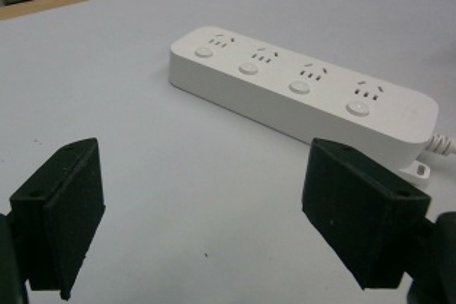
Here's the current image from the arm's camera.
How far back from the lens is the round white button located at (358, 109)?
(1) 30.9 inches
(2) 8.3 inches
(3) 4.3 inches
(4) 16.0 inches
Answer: (2) 8.3 inches
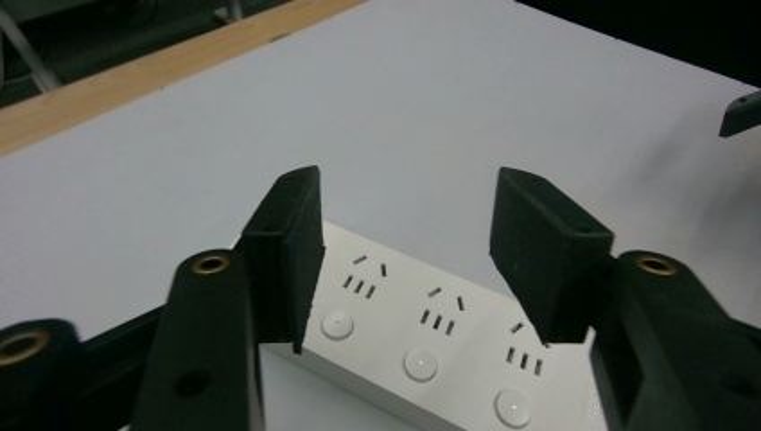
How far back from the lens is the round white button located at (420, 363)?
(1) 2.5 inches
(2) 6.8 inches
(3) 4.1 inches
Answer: (2) 6.8 inches
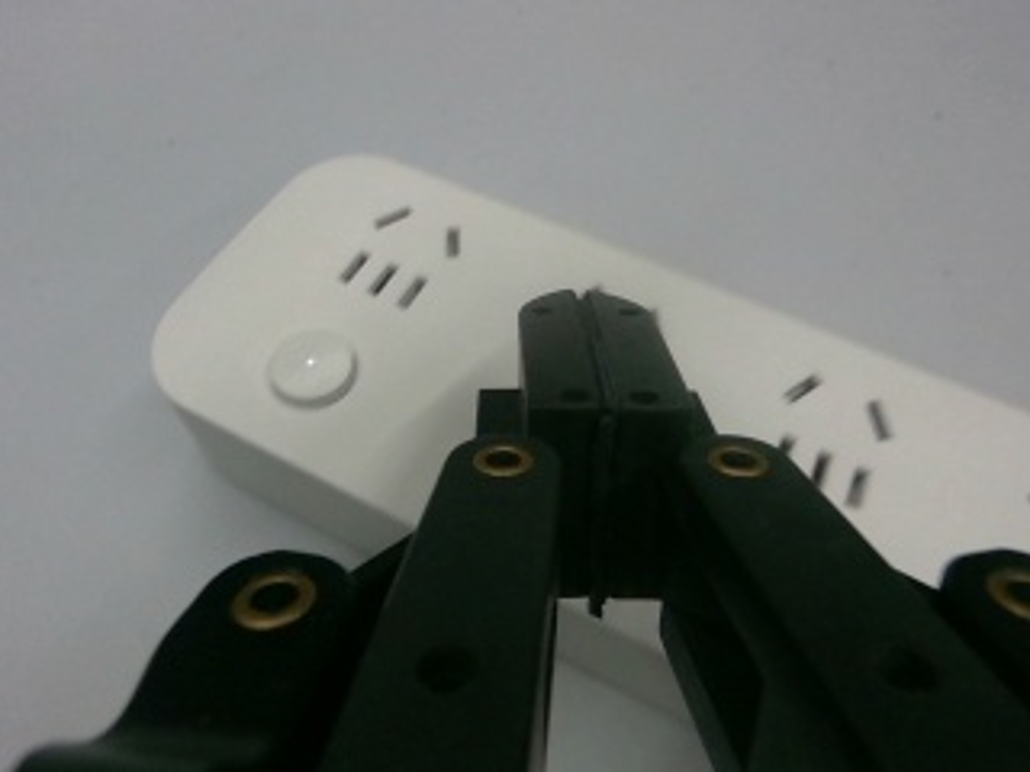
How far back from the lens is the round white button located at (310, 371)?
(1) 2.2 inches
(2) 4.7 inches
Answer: (2) 4.7 inches
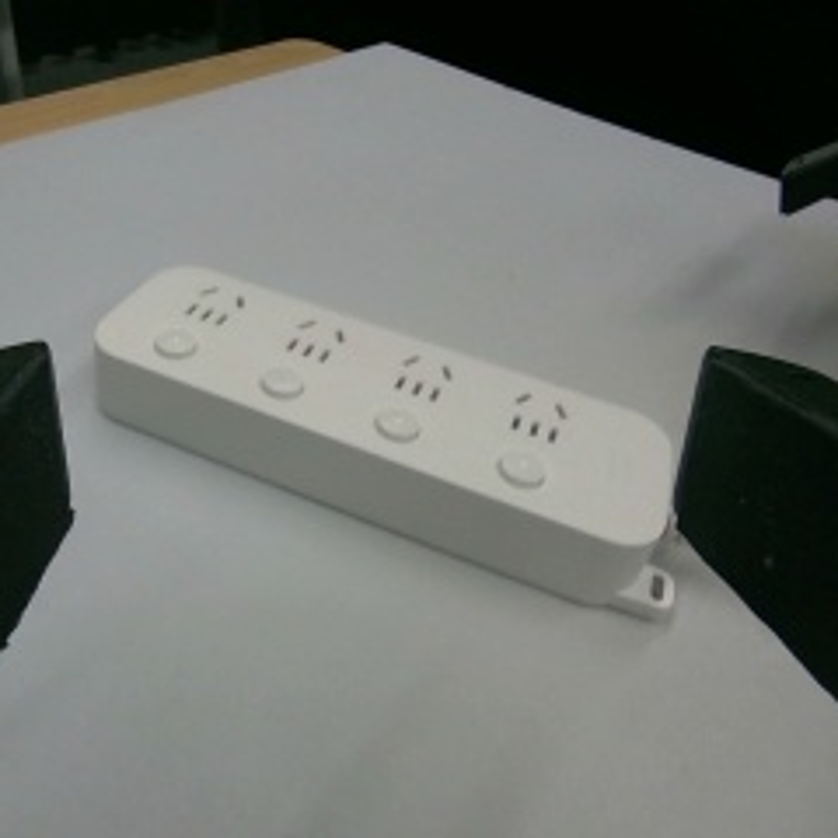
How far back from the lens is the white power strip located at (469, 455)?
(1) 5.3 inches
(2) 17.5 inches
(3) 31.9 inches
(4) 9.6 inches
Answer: (4) 9.6 inches
